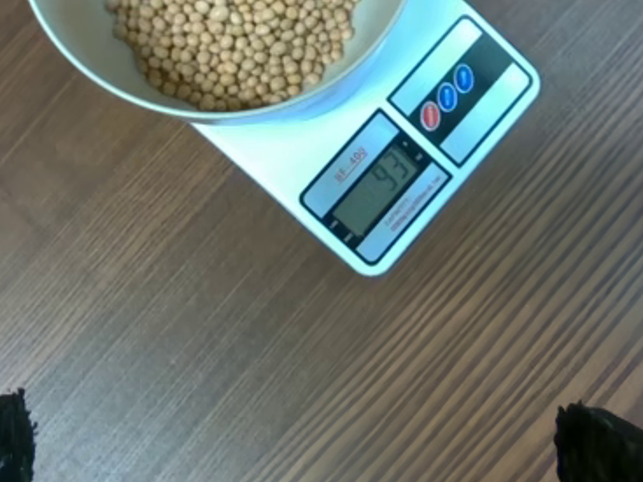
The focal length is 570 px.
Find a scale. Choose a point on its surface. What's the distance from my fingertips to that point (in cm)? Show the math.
Where the fingertips would meet: at (304, 431), depth ≈ 9.5 cm
Scale: at (365, 163), depth ≈ 30.6 cm
Forward = object depth - fingertip depth = 30.6 - 9.5 = 21.1 cm
Right of the fingertips ≈ 3.1 cm
Down from the fingertips ≈ -6.9 cm
Total distance = √(forward² + right² + down²) = √(21.1² + 3.1² + (-6.9)²) = 22.4 cm
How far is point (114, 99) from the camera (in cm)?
32.9
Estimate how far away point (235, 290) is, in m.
0.318
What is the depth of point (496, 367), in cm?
31.5
